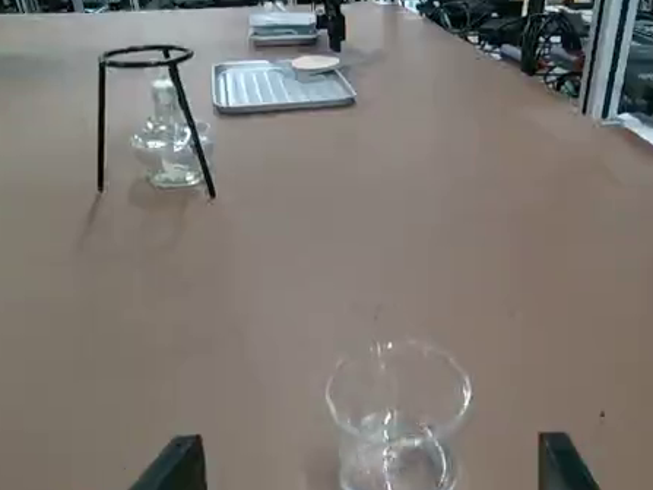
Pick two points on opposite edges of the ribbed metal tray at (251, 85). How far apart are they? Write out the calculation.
Physical span ≈ 20.2 cm
Edge pixels: (212, 89), (346, 80)
Span in the image = sqrt((346 - 212)^2 + (89 - 80)^2) = 134 px
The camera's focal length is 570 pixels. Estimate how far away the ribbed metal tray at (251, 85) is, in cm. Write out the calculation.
Depth = focal length * physical span / span in the image = 570 * 20.2 / 134 = 85.9 cm
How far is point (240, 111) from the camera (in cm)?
76.4
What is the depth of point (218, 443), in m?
0.288
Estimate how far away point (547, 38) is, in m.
1.046
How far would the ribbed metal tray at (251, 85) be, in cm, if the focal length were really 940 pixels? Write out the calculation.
Depth = focal length * physical span / span in the image = 940 * 20.2 / 134 = 141.7 cm
